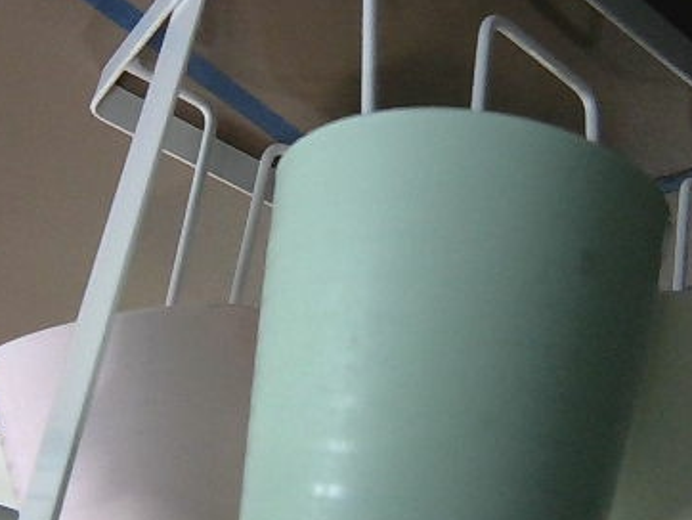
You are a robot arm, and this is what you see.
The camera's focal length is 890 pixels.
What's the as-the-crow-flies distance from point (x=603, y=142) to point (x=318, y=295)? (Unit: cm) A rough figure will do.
Between point (x=603, y=142) and point (x=318, y=295), the distance is 16 centimeters.
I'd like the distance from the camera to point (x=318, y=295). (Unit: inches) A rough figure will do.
The distance between the lens and point (x=318, y=295) is 6 inches.
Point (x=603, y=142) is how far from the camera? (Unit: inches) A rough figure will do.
Point (x=603, y=142) has a depth from the camera of 11 inches.
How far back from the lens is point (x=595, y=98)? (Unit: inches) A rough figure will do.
In this image, the depth of point (x=595, y=98) is roughly 10 inches.
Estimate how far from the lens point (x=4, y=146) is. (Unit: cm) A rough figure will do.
The range from the camera to point (x=4, y=146) is 31 centimeters.
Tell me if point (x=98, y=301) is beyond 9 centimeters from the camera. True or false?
True.
